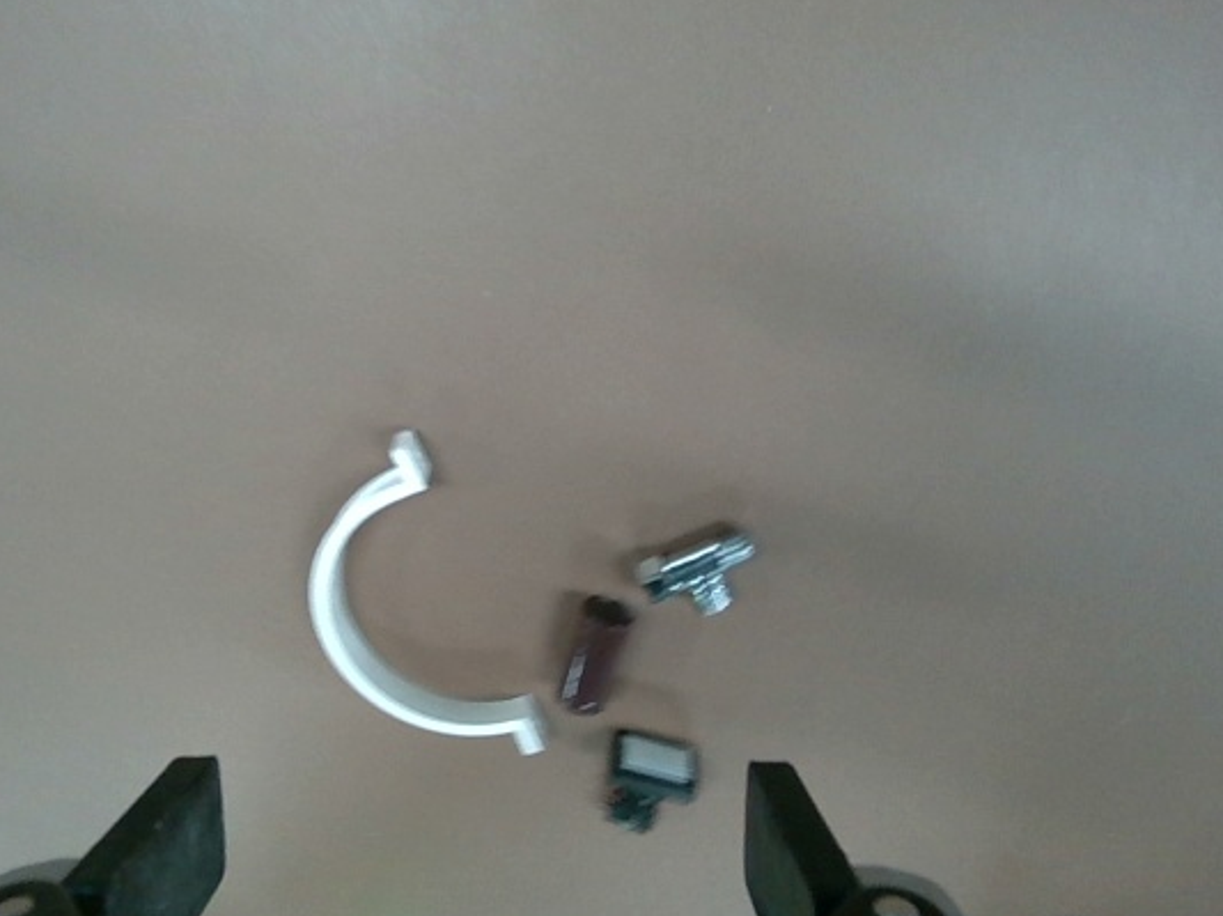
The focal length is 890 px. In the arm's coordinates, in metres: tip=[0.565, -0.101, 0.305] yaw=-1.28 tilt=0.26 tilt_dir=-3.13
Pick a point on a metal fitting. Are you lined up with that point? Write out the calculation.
Metal fitting: pixel (694, 565)
Spot straight below the gripper: (562, 394)
Gap right in the image ≈ 0.070 m
Gap up in the image ≈ -0.089 m
Image right, in the arm's axes = (cos(yaw), sin(yaw)) = (cos(-1.28), sin(-1.28)) = (0.287, -0.958)
Image up, in the arm's axes = (-sin(yaw), cos(yaw)) = (0.958, 0.287)
Move = gap right × image right + gap up × image up = 0.070 × (0.287, -0.958) + (-0.089) × (0.958, 0.287) = (-0.065, -0.093) m
Target = tip + move = (0.565, -0.101) + (-0.065, -0.093) = (0.500, -0.194) m
Length of the move = √((-0.065)² + (-0.093)²) = 0.113 m
Lined up (within 0.02 m)? 0.113 ≥ 0.02, so no
